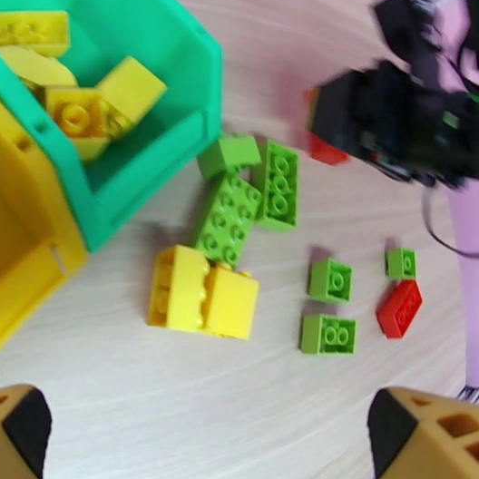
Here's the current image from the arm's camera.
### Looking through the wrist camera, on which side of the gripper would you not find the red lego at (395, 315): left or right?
left

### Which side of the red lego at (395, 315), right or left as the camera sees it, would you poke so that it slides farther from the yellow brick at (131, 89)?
left

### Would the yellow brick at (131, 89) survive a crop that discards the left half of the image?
no

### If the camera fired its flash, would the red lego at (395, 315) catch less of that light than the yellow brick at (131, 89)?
yes

